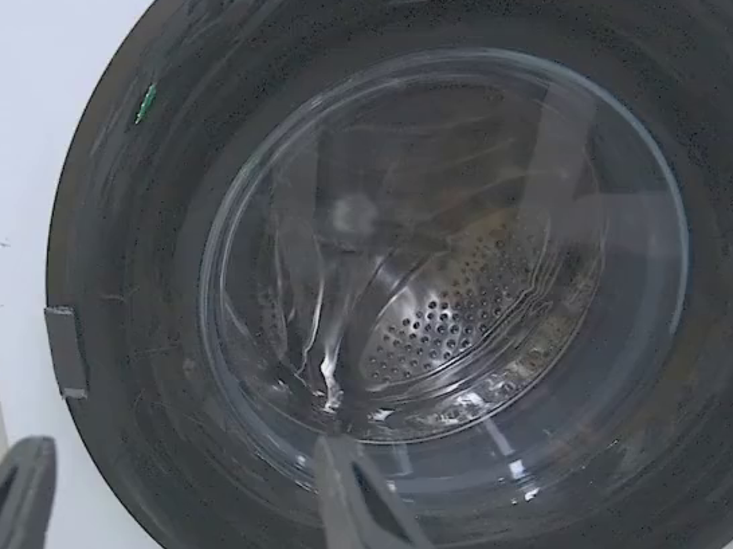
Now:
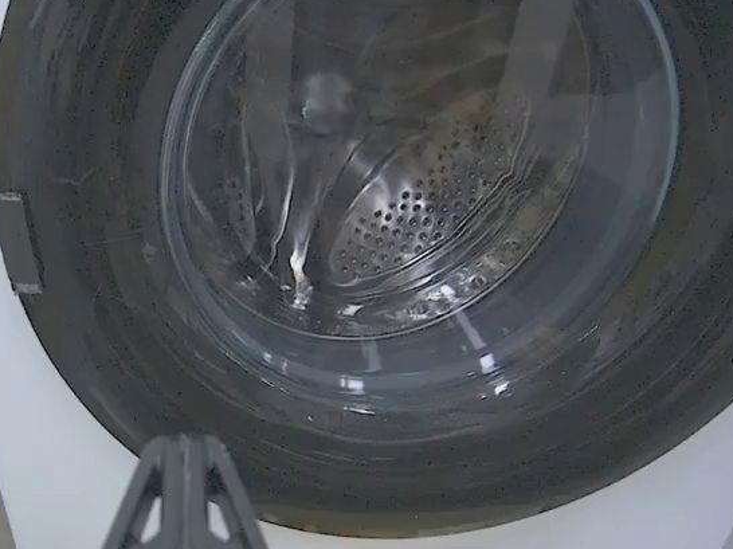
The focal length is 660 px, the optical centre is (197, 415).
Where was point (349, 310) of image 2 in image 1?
[380, 415]
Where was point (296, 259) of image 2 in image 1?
[326, 365]
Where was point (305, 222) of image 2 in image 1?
[335, 330]
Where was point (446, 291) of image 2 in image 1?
[473, 398]
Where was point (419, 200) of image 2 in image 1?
[446, 310]
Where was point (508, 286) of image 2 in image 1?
[535, 394]
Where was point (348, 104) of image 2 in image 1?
[374, 223]
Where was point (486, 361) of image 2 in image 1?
[516, 467]
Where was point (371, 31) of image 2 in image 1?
[394, 164]
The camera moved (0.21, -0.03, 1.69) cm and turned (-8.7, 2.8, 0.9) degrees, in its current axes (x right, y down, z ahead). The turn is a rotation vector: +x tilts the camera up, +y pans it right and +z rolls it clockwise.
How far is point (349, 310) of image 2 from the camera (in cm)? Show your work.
Same point in image 1: (380, 415)
Lens distortion: small
With the camera's turn undone = (380, 415) rotated by (8.7, -2.8, -0.9) degrees = (347, 312)
Shift in x = 347 − 349 = -2 px, too small to triangulate
Depth by eye ≈ 48.5 cm
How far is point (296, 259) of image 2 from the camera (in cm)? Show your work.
Same point in image 1: (326, 365)
Lens distortion: small
With the camera's turn undone = (326, 365) rotated by (8.7, -2.8, -0.9) degrees = (294, 261)
Shift in x = 294 − 296 = -2 px, too small to triangulate
Depth by eye ≈ 47.1 cm
